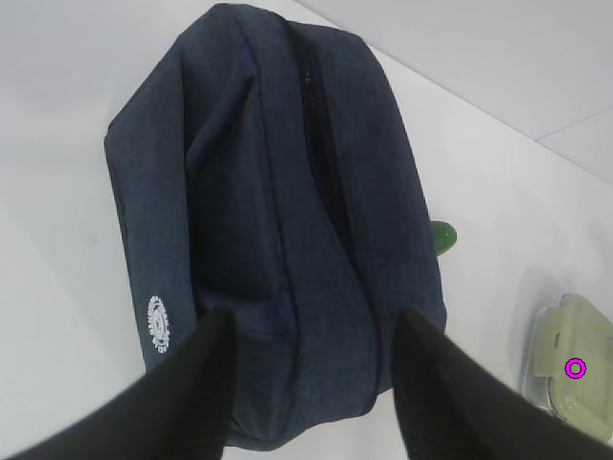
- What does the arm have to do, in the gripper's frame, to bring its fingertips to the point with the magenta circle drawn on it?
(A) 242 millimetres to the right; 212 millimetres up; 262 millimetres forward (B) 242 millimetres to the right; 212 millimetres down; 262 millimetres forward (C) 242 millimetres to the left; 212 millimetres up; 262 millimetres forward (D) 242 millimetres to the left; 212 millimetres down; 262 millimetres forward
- (B) 242 millimetres to the right; 212 millimetres down; 262 millimetres forward
